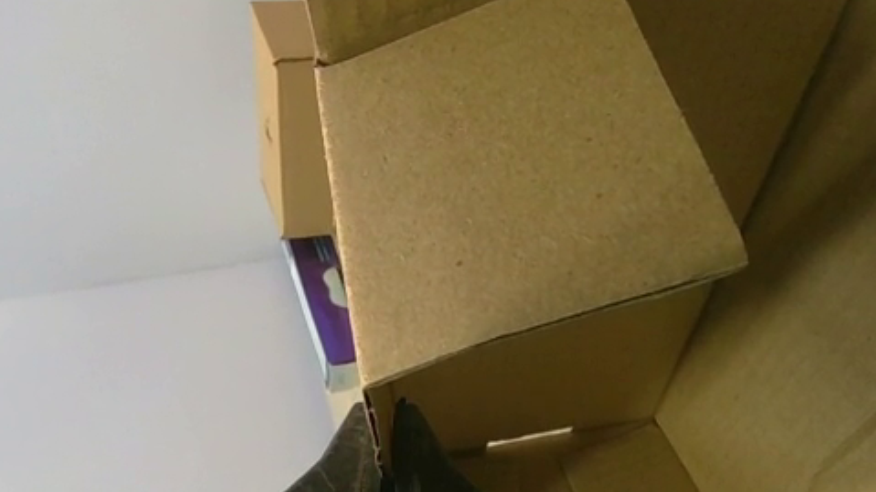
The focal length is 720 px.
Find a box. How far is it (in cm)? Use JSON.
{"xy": [293, 160], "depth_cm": 59.7}
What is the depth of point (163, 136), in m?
0.752
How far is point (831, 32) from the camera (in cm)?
14.8
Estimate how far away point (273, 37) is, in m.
0.552
